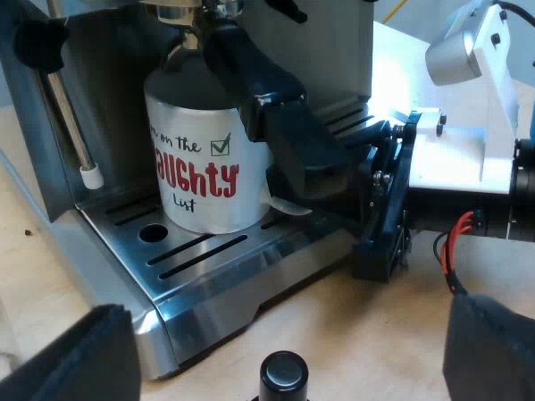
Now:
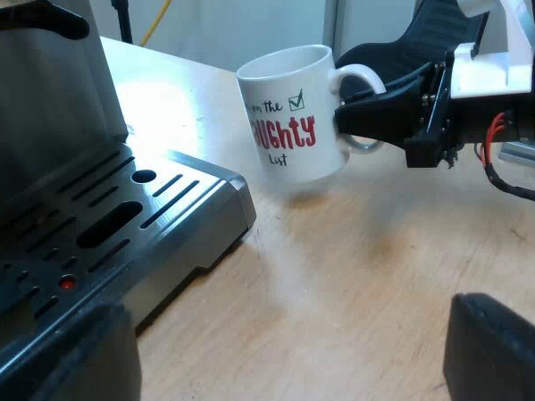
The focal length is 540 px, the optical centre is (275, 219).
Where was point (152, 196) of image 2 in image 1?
hidden
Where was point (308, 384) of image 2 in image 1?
hidden
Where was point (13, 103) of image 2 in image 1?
[297, 49]
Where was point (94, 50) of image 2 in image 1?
[367, 16]
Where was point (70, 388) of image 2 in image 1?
on the gripper
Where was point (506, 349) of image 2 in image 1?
on the gripper
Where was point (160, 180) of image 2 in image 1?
hidden
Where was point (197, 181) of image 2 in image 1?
hidden
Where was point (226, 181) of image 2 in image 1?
hidden
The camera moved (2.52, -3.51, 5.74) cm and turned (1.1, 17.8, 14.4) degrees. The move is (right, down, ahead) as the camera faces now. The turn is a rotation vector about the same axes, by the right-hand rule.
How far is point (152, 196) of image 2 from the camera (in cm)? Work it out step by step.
Same point in image 1: hidden, so can't triangulate
Depth by eye ≈ 39.6 cm
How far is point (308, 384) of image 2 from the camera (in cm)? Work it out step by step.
Same point in image 1: hidden, so can't triangulate
Depth by eye ≈ 34.1 cm
